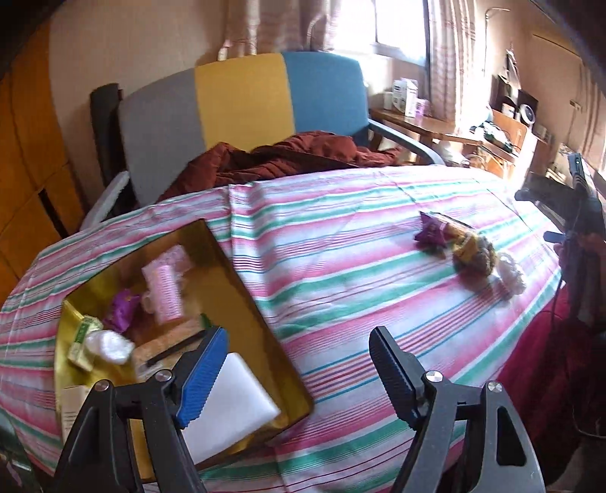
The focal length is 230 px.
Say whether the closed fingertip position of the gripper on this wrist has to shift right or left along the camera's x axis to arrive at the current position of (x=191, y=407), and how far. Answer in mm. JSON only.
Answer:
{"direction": "left", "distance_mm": 38}

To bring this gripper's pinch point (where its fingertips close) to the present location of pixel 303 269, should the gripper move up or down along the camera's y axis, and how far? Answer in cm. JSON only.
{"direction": "up", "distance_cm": 3.0}

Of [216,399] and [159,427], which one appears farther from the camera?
[216,399]

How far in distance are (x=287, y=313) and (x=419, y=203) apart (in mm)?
348

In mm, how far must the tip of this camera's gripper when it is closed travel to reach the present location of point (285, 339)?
115

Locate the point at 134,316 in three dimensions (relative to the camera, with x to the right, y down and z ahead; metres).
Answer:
(-0.222, 0.070, 0.255)

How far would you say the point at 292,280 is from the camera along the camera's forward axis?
0.922 ft

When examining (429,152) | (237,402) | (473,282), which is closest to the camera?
(237,402)

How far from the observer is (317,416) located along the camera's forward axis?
176 mm

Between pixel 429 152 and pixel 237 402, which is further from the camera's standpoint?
pixel 429 152

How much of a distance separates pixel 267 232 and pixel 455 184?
1.638 feet

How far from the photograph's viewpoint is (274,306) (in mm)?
269

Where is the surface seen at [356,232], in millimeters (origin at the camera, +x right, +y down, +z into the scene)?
(91, -51, 348)

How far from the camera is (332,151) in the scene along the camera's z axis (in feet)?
1.906

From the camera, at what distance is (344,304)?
0.840 feet

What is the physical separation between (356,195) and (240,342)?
0.339 meters

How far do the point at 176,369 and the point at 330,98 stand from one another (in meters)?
1.092

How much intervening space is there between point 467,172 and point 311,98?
0.685 meters

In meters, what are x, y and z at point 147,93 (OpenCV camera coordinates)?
(-0.630, -0.716, 0.619)

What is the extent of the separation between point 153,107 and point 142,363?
0.989 meters

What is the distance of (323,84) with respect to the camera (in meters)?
0.786

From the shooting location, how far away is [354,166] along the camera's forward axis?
55.0cm

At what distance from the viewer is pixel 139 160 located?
0.757 meters

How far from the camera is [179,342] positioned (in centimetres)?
20.8

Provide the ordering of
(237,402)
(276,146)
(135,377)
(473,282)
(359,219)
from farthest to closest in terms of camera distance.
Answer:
1. (276,146)
2. (359,219)
3. (473,282)
4. (135,377)
5. (237,402)

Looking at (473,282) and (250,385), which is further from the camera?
(473,282)

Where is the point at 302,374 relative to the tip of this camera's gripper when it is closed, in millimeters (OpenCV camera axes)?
(4, 70, 77)
